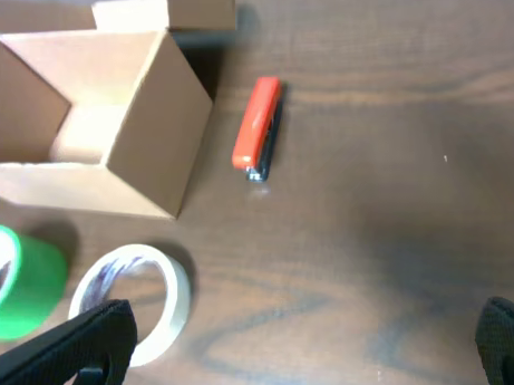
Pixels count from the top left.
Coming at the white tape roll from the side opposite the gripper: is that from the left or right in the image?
left

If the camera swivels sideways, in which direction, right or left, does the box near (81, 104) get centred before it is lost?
left

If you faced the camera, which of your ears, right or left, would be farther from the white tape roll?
left

